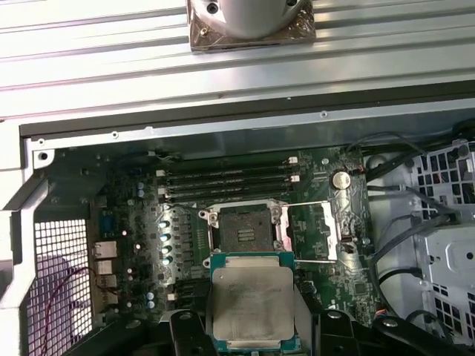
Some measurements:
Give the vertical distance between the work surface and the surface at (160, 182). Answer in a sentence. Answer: Relative to the work surface, the height of the surface at (160, 182) is 3.5 centimeters.
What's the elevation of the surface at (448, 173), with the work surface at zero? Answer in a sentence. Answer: The surface at (448, 173) is 6.2 centimeters above the work surface.
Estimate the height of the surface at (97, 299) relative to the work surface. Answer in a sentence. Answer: The surface at (97, 299) is 4.4 centimeters above the work surface.
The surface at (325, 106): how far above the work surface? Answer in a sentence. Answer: The surface at (325, 106) is 16.8 centimeters above the work surface.
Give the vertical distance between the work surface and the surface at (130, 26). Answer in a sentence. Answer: The surface at (130, 26) is 0.0 centimeters above the work surface.
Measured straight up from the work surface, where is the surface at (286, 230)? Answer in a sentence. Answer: The surface at (286, 230) is 1.9 centimeters above the work surface.
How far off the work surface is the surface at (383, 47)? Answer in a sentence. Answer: The surface at (383, 47) is 0.0 centimeters above the work surface.
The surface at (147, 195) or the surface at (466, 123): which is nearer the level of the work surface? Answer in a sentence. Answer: Of the surface at (147, 195) and the surface at (466, 123), the surface at (147, 195) is lower.
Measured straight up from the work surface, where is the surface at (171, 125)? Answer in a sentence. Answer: The surface at (171, 125) is 16.8 centimeters above the work surface.
